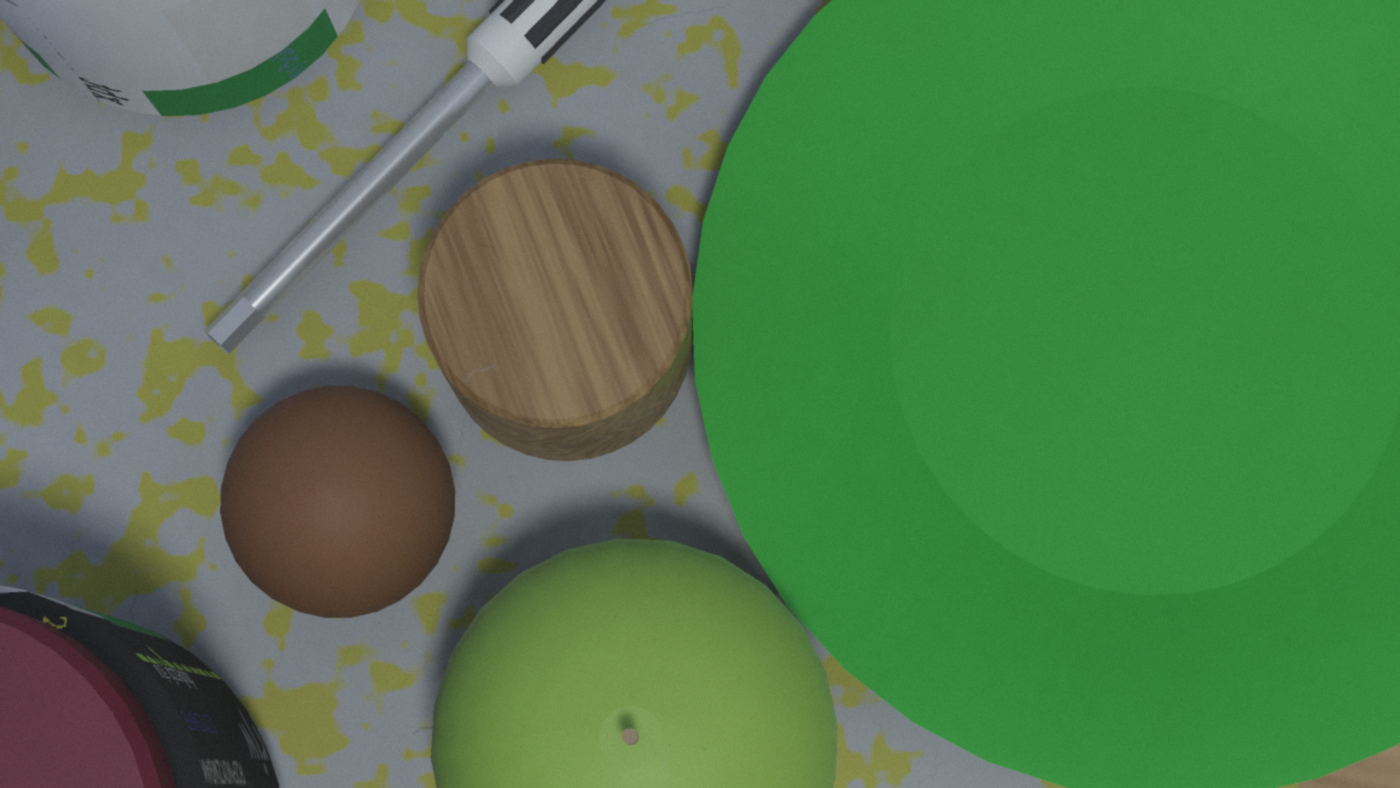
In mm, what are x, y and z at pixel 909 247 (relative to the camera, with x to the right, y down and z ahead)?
(41, -29, 476)

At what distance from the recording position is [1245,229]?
0.48 metres

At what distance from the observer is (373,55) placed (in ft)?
1.59

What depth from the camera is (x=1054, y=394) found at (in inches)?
18.56

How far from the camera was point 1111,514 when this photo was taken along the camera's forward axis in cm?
46.8

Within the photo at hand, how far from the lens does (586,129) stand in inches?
19.03

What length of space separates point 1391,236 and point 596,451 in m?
0.16

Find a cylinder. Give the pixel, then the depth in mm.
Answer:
(558, 308), 430 mm

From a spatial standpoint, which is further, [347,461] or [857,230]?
[857,230]

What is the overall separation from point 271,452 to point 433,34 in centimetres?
10.0

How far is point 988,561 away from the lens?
1.523 ft

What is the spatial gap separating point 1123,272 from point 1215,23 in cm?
5.2

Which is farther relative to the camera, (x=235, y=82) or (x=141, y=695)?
(x=235, y=82)

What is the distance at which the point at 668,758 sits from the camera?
1.309ft

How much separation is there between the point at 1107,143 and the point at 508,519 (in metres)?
0.14

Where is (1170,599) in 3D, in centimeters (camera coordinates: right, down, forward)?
(8.9, 3.9, 46.5)

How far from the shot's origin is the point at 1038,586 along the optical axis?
46.4cm

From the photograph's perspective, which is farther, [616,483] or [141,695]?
[616,483]
